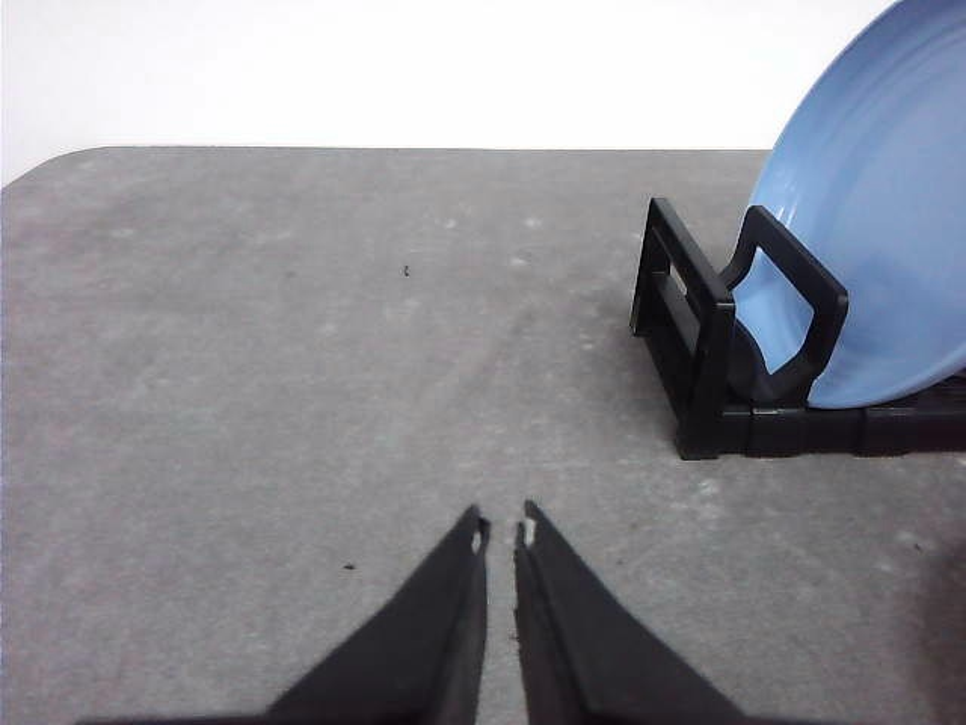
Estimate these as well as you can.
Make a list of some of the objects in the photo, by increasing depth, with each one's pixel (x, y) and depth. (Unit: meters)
1. black dish rack: [723, 399], 0.297 m
2. blue plate: [868, 171], 0.358 m

